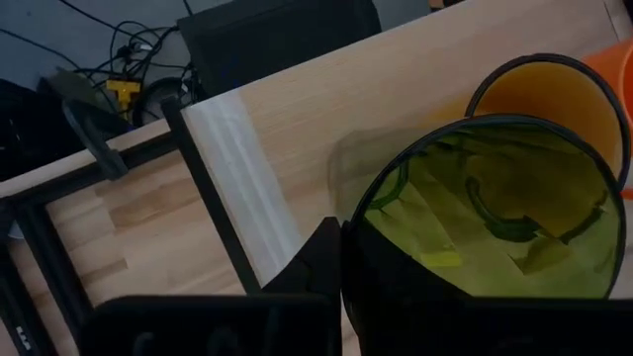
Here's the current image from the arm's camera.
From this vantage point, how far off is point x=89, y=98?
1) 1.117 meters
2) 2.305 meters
1

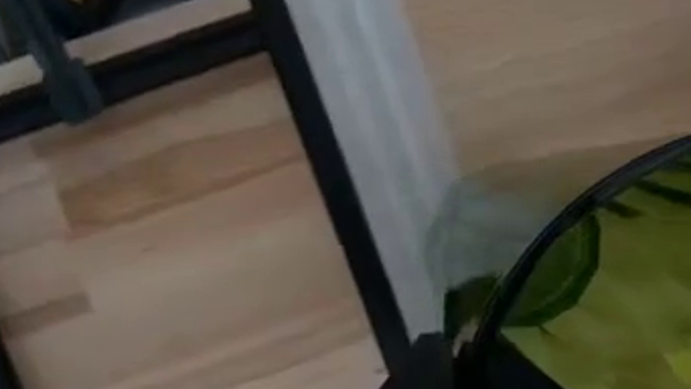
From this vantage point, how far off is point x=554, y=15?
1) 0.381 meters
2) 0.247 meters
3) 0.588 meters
2

